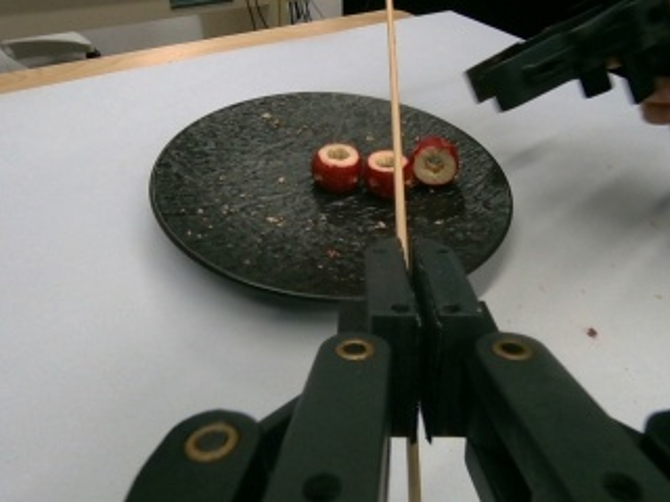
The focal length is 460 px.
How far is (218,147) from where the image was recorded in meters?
0.292

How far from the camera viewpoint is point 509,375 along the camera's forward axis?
0.063 meters

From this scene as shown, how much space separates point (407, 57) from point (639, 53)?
289 millimetres

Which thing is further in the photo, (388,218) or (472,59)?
(472,59)

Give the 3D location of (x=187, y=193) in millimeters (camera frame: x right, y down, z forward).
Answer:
(-80, -31, 253)

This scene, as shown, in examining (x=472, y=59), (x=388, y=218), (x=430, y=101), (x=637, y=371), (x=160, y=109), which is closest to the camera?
(x=637, y=371)

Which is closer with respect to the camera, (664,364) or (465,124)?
(664,364)

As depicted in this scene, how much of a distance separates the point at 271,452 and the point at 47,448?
0.494 feet

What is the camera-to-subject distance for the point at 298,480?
0.161 ft

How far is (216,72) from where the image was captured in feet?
1.372

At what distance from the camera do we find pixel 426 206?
0.887 feet

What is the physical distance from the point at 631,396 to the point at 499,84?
16.8cm

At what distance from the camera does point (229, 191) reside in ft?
0.872

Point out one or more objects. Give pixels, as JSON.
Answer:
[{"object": "thin wooden skewer", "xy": [394, 116]}]

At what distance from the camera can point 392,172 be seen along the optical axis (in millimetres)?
263

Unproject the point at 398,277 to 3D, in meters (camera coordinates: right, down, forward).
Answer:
(0.013, 0.005, 0.091)

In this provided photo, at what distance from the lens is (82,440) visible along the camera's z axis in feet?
0.568

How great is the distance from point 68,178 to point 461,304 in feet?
0.942
